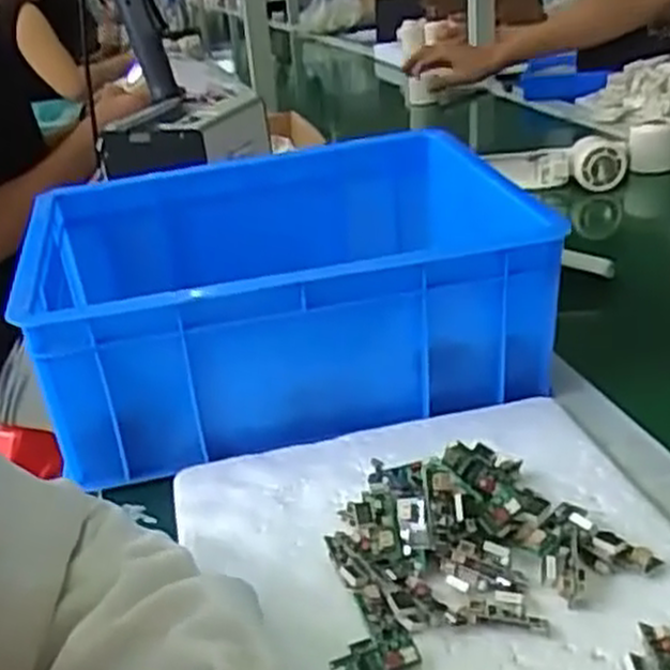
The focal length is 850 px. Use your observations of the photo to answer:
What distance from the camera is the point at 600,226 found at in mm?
1036

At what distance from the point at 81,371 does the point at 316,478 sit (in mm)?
152

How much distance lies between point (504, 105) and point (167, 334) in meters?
1.251

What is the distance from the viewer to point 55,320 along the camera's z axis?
47.3 cm

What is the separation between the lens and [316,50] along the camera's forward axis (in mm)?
2672

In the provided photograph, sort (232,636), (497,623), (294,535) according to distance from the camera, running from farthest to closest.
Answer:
(294,535), (497,623), (232,636)

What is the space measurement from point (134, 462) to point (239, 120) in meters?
0.466

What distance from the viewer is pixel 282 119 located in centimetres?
115.1

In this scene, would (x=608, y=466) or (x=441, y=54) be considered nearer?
(x=608, y=466)

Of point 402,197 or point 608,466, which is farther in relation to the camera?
point 402,197

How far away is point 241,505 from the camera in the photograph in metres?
0.486

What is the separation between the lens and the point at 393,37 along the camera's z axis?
2.100 m

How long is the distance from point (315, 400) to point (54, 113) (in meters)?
1.815

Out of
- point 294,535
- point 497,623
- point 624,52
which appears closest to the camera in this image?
point 497,623

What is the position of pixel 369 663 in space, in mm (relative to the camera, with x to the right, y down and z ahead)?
(15, 140, 353)

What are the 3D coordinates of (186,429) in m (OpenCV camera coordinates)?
(-0.093, 0.059, 0.527)

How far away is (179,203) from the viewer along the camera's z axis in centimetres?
70.1

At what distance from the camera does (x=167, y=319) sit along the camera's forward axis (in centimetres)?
48.4

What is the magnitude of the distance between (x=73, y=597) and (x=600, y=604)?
23.1 centimetres

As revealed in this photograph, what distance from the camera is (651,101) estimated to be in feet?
4.120

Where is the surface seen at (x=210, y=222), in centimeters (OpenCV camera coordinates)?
(-10.3, -9.2, 70.9)

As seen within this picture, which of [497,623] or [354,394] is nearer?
[497,623]

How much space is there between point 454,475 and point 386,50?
1.864 meters
